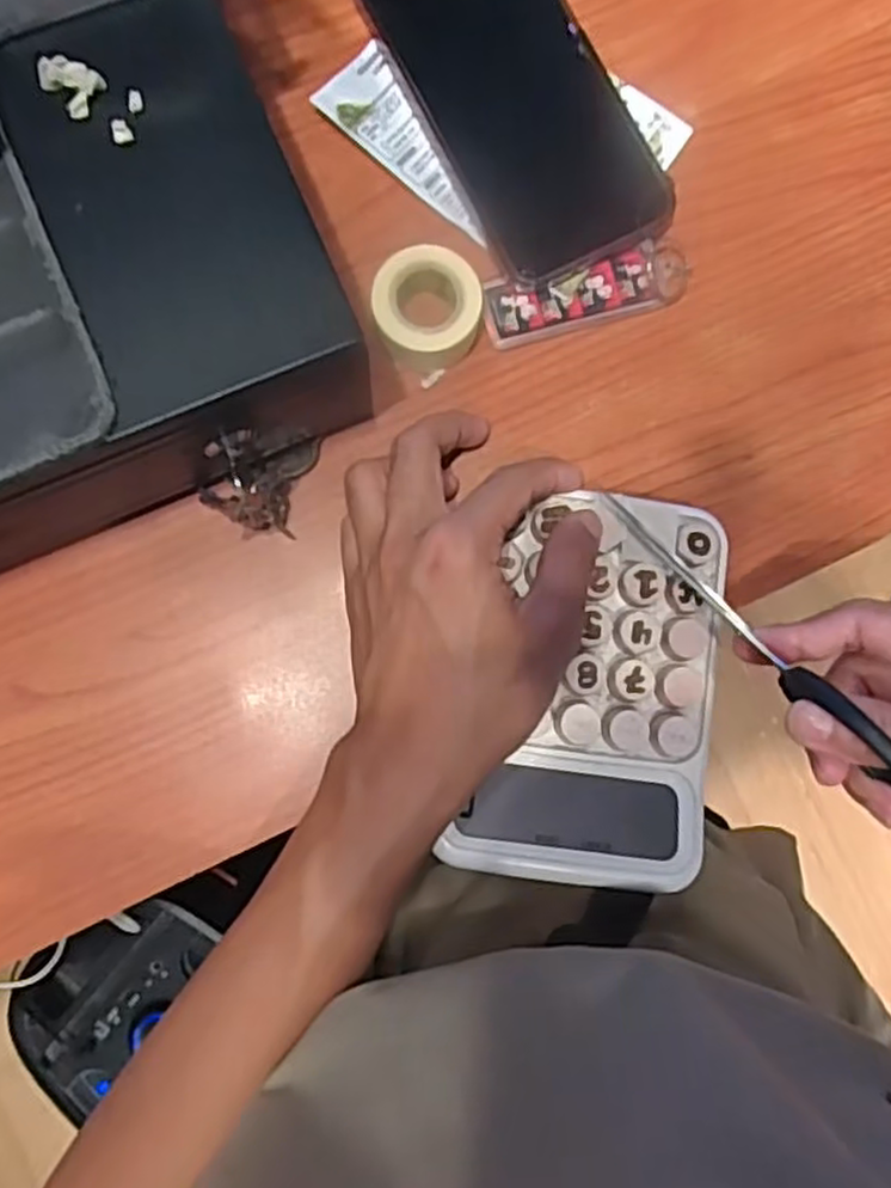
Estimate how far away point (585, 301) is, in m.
0.37
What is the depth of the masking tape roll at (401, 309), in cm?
35.8
